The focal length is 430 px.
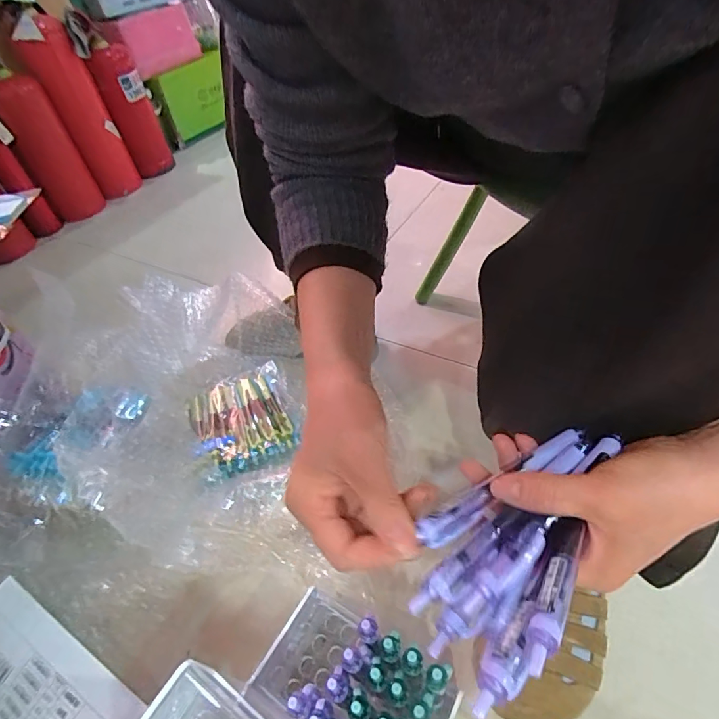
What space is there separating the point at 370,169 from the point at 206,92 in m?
1.414

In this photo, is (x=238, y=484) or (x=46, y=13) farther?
(x=46, y=13)

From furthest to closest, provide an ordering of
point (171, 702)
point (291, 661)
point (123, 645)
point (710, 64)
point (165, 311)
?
point (165, 311) → point (123, 645) → point (291, 661) → point (171, 702) → point (710, 64)

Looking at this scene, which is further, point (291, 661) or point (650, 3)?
point (291, 661)

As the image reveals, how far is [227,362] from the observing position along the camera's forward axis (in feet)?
2.138

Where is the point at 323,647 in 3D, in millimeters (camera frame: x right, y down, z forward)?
(-29, 233, 350)

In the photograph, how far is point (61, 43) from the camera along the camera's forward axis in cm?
101.2

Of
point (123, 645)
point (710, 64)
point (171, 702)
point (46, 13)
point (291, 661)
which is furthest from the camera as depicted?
point (46, 13)

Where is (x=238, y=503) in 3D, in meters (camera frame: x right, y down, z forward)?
(-0.133, 0.159, 0.477)

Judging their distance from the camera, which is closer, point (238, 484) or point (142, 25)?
point (238, 484)

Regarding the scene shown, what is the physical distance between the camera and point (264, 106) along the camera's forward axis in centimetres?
30.6

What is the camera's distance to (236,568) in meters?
0.423

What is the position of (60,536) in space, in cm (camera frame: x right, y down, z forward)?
(-34.5, 20.4, 50.0)

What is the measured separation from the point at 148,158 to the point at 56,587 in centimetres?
125.6

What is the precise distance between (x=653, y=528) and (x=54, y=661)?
49.8 centimetres

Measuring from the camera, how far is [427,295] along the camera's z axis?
740 millimetres

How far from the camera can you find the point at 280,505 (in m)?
0.481

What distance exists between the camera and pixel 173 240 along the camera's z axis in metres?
1.250

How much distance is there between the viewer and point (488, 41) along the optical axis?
195 mm

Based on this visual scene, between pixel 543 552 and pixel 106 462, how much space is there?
1.038 ft

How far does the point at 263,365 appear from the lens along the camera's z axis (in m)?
0.650

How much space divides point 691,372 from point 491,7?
0.196m

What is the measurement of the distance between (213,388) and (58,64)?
3.410 ft
